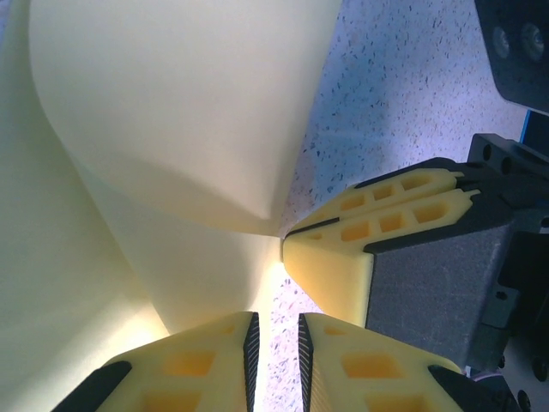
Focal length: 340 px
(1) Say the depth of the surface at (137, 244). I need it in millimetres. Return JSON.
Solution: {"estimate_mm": 95}
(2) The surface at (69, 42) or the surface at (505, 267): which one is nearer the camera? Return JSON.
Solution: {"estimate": "surface at (69, 42)"}
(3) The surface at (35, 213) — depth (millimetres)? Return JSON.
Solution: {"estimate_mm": 75}
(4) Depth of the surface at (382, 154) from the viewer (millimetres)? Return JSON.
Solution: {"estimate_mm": 188}
